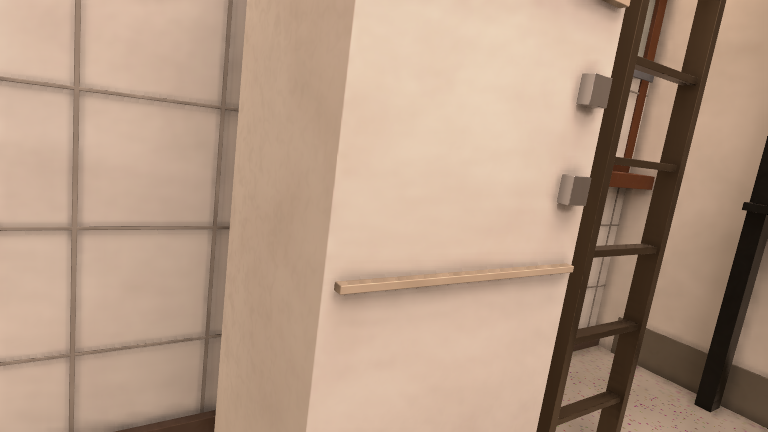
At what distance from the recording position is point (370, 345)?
2.626 feet

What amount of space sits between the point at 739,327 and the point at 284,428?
180.1cm

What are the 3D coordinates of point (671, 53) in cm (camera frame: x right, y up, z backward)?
(125.0, 70.7, -208.4)

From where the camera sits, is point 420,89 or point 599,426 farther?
point 599,426

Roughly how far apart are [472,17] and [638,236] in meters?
1.808

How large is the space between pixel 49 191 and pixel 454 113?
86.3cm

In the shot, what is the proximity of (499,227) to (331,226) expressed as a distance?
14.19 inches

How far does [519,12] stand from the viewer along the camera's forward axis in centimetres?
81.8

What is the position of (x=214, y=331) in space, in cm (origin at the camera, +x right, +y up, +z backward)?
(-45.5, -31.0, -128.6)

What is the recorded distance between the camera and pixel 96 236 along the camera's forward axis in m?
1.082

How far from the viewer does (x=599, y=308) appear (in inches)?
92.56

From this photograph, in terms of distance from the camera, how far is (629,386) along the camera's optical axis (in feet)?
4.847

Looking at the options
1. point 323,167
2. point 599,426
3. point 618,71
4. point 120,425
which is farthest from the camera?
point 599,426

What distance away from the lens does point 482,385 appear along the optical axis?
0.991 metres

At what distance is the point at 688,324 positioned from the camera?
6.626 ft

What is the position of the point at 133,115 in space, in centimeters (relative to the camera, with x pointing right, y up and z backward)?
(-55.9, 22.4, -106.9)

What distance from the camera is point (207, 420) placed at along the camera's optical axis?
1.292 meters

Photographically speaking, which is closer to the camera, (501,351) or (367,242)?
(367,242)

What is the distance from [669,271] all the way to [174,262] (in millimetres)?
1979

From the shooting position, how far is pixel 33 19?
36.93 inches

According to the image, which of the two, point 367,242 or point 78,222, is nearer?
point 367,242

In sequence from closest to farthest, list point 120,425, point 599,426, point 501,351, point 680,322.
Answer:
point 501,351 < point 120,425 < point 599,426 < point 680,322

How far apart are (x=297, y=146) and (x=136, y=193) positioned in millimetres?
529
